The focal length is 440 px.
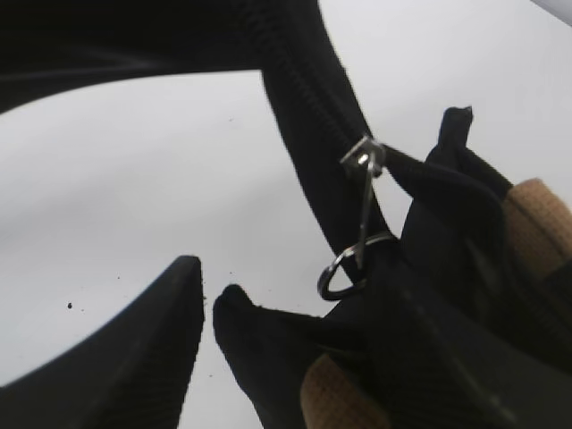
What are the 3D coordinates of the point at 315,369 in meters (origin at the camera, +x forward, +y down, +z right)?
(0.121, 0.047, 0.008)

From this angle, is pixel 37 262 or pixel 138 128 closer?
pixel 37 262

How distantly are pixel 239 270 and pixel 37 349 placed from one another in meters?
0.16

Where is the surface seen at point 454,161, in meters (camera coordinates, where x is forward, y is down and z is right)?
(0.149, -0.012, 0.056)

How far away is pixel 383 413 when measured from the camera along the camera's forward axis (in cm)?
11.1

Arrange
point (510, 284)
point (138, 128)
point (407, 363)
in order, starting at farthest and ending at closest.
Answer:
point (138, 128)
point (510, 284)
point (407, 363)

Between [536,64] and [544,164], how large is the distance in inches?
4.13

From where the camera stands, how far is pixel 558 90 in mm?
373

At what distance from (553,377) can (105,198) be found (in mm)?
384

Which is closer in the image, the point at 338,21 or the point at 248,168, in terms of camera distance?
the point at 248,168

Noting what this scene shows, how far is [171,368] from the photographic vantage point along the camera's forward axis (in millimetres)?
92

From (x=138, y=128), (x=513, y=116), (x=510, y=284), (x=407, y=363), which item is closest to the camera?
(x=407, y=363)

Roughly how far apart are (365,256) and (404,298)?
0.03 meters

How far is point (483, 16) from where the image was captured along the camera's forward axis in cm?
42.6

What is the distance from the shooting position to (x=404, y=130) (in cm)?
37.8

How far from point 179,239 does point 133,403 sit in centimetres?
29.9

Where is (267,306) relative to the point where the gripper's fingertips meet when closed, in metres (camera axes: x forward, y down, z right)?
(0.202, 0.054, -0.014)

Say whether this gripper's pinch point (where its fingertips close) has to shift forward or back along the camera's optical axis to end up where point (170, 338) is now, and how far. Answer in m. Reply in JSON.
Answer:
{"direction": "back", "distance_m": 0.031}

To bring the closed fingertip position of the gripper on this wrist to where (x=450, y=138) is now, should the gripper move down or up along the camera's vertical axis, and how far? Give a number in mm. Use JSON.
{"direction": "up", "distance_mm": 46}

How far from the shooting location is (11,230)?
392 millimetres

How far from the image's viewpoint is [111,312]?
1.114 feet

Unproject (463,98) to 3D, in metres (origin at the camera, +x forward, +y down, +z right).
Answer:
(0.384, -0.087, 0.153)

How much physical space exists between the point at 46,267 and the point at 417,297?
0.36 m

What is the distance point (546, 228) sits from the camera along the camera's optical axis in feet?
0.43

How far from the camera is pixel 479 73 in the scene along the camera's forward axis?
0.39 meters

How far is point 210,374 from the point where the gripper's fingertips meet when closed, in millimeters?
216

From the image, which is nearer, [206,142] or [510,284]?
[510,284]
